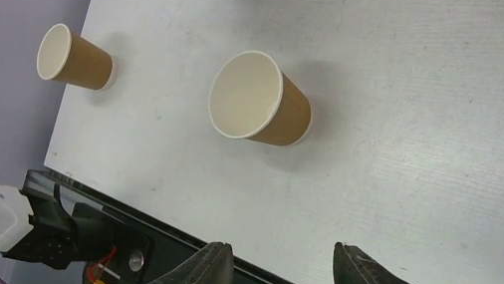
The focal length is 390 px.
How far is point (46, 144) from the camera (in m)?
0.77
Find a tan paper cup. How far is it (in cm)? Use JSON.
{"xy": [257, 105], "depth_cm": 39.7}
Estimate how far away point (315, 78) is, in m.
0.44
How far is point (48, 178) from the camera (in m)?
0.71
